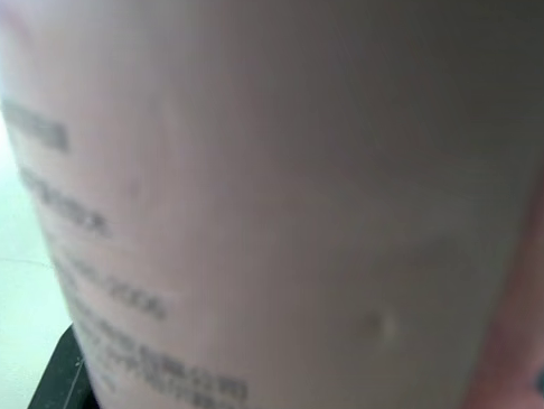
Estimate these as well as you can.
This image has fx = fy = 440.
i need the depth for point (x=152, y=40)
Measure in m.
~0.069 m
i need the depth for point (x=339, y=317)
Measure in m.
~0.072 m
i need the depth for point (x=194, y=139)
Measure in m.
~0.071 m
